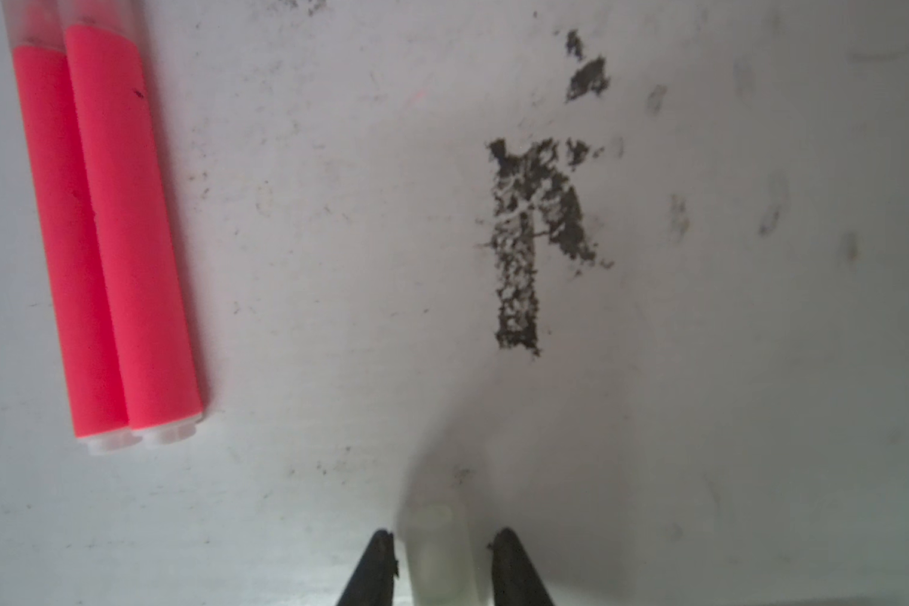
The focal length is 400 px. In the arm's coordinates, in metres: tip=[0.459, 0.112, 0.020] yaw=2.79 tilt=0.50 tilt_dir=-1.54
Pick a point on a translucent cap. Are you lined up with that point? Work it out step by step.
Translucent cap: pixel (443, 587)
Spot straight below the gripper: (445, 534)
Offset right in the picture ≈ -0.001 m
Offset up in the picture ≈ -0.012 m
Picture right, in the arm's axes = (cos(yaw), sin(yaw)) = (cos(2.79), sin(2.79)) = (-0.939, 0.344)
Picture up, in the arm's axes = (-sin(yaw), cos(yaw)) = (-0.344, -0.939)
Move = offset right × picture right + offset up × picture up = -0.001 × (-0.939, 0.344) + (-0.012) × (-0.344, -0.939) = (0.005, 0.011) m
New position = tip + move = (0.459, 0.112) + (0.005, 0.011) = (0.464, 0.123) m
Length of the move = √(0.005² + 0.011²) = 0.012 m
Lined up (within 0.02 m)? 0.012 < 0.02, so yes
